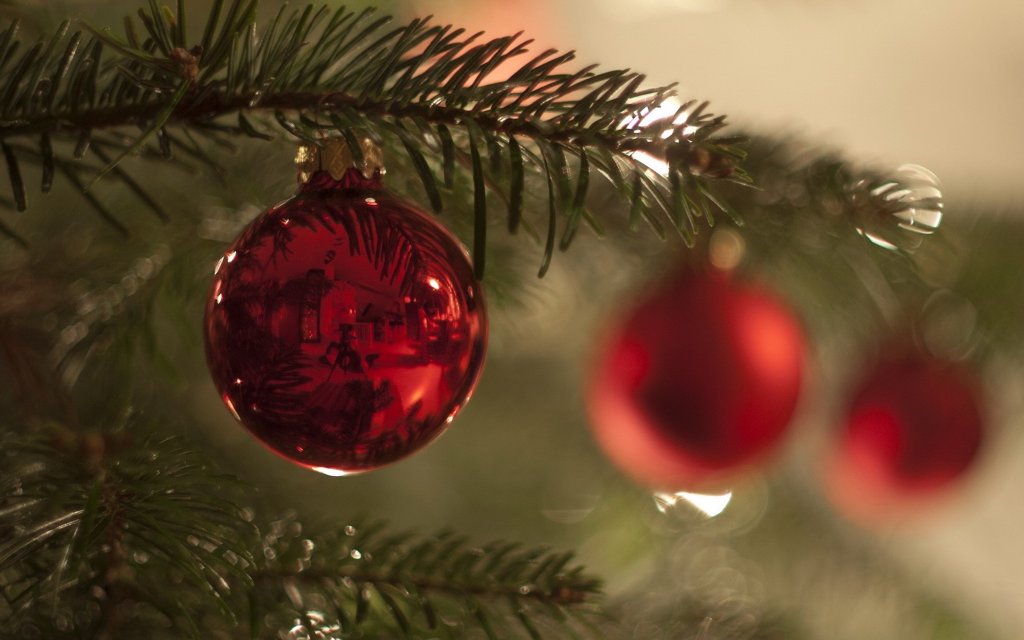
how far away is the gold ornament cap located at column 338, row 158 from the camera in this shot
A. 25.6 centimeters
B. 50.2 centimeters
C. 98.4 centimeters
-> A
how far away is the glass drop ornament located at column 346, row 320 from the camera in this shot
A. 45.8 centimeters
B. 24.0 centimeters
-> B
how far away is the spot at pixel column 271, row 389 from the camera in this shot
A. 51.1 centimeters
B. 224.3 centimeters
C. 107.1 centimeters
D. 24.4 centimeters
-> D
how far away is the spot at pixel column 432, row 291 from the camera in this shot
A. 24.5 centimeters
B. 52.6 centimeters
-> A
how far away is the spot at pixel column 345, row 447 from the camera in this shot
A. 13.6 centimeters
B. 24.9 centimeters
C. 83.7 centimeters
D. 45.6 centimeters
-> B
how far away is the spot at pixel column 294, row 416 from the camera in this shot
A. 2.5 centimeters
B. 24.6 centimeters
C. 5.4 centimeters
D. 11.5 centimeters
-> B
